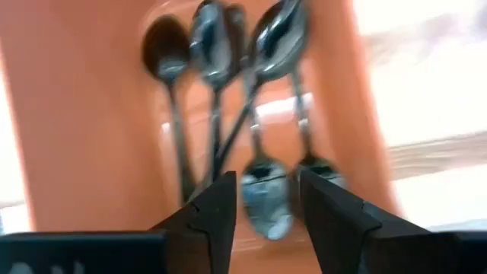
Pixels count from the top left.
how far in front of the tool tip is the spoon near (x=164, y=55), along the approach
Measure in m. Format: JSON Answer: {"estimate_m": 0.136}
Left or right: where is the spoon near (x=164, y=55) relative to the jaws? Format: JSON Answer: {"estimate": "left"}
